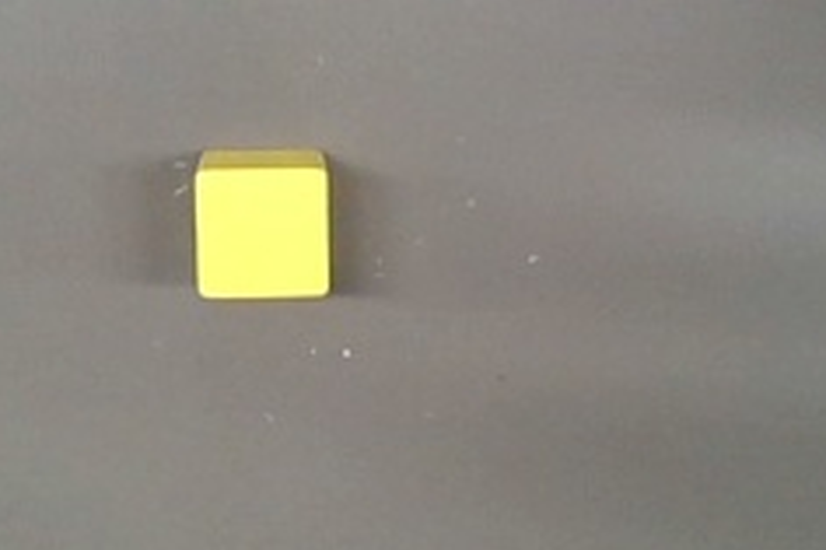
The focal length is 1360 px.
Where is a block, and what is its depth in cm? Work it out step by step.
Position in the image: (264, 225)
Endpoints: (262, 152), (262, 299)
Size in the image = 299 - 152 = 147 px
Physical size: about 5.6 cm
Depth = focal length * physical size / size in the image = 1360 * 5.6 / 147 = 51.8 cm
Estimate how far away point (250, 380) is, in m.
0.572
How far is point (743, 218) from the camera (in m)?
0.563
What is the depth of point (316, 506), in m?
0.580
